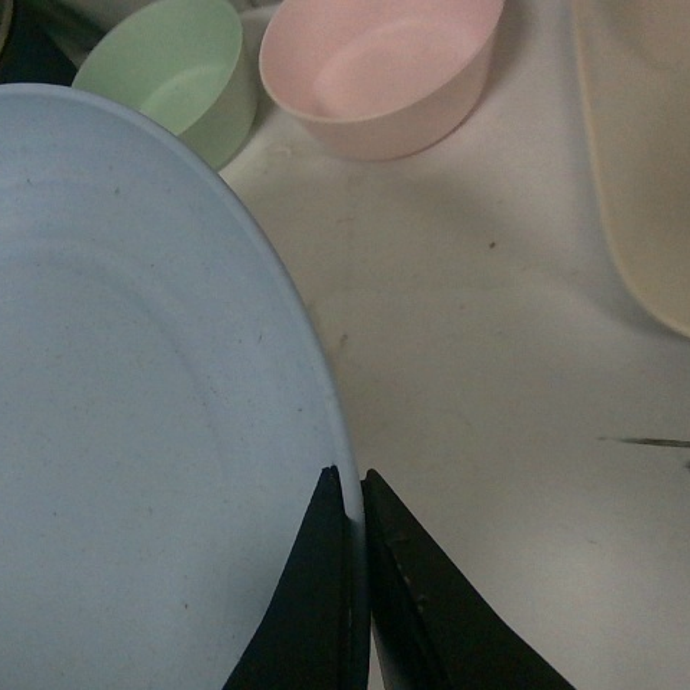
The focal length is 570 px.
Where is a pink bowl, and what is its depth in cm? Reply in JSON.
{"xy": [378, 63], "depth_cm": 30.7}
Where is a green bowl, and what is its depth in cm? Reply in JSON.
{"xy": [178, 72], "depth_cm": 35.8}
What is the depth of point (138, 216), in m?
0.14
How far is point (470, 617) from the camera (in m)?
0.07
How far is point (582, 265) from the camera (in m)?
0.23
